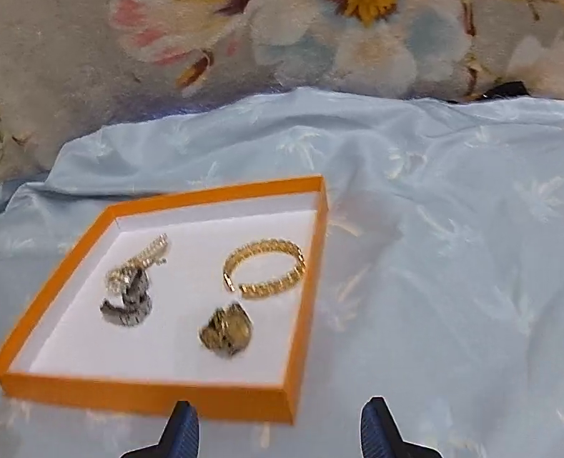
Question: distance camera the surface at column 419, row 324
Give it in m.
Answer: roughly 0.243 meters

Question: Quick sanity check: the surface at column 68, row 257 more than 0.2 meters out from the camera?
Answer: yes

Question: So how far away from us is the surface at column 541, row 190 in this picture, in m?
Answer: roughly 0.300 meters

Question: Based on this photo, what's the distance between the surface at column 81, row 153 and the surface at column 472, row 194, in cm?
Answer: roughly 40.9 centimeters

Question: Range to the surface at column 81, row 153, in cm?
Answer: roughly 47.3 centimeters

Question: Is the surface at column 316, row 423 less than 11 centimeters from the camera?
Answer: no

